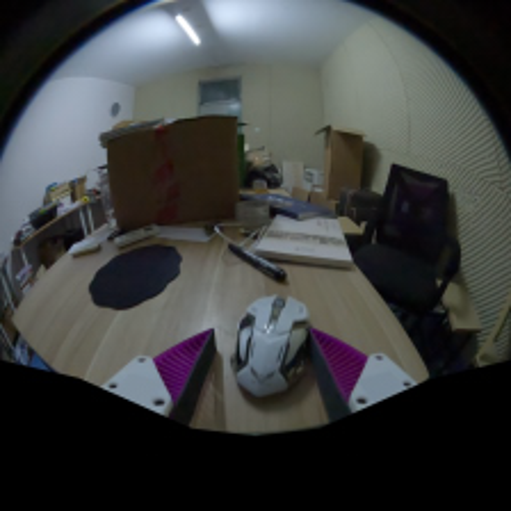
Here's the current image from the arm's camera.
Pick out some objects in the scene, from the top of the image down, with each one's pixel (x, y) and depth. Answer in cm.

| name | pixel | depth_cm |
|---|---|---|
| brown cardboard box | [343, 149] | 167.2 |
| brown cardboard box | [185, 169] | 49.8 |
| brown cardboard box | [315, 197] | 226.8 |
| blue book | [288, 206] | 58.3 |
| white book | [165, 231] | 50.9 |
| white book | [315, 240] | 39.0 |
| black pen | [263, 265] | 31.4 |
| black mouse pad | [135, 277] | 30.8 |
| white computer mouse | [272, 336] | 15.3 |

